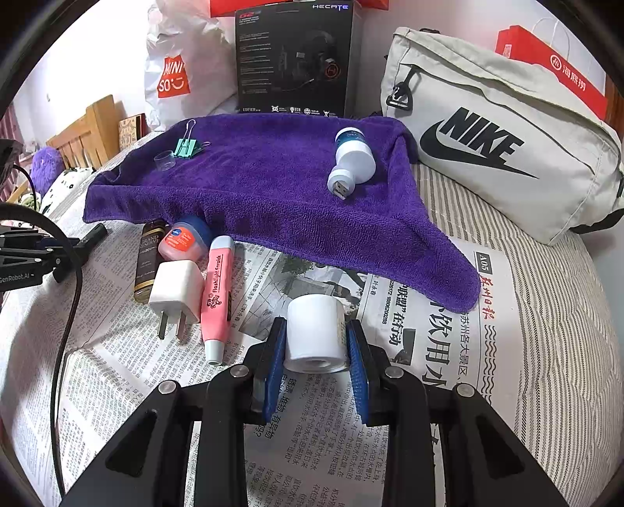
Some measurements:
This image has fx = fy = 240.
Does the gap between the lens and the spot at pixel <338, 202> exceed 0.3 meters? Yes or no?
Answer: no
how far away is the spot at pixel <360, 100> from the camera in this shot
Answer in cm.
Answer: Looks like 38.6 centimeters.
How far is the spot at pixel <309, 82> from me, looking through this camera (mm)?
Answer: The camera is 315 millimeters from the spot at pixel <309, 82>.
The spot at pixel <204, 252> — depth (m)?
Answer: Approximately 0.154 meters.
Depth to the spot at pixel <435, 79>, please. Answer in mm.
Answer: Around 194 millimeters.
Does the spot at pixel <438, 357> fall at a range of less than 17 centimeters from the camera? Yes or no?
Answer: yes
